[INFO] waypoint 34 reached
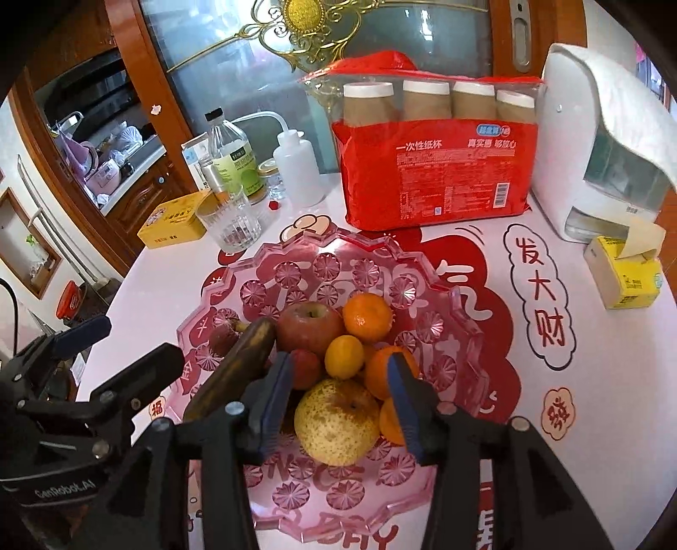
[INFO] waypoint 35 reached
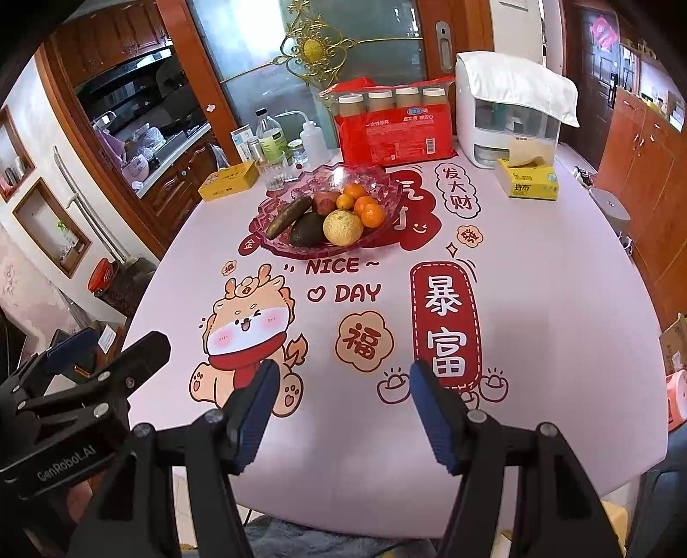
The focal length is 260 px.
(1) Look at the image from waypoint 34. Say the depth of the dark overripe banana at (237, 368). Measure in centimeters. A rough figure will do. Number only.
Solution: 17
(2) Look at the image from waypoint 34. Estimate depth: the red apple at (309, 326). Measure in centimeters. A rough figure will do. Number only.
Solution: 22
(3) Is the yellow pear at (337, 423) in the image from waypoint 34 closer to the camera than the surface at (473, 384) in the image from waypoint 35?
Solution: Yes
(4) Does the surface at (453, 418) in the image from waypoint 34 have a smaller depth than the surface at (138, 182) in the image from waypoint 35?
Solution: Yes
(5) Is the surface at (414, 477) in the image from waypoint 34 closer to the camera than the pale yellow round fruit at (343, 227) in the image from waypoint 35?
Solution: Yes
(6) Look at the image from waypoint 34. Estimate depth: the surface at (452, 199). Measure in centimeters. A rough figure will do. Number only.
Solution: 30
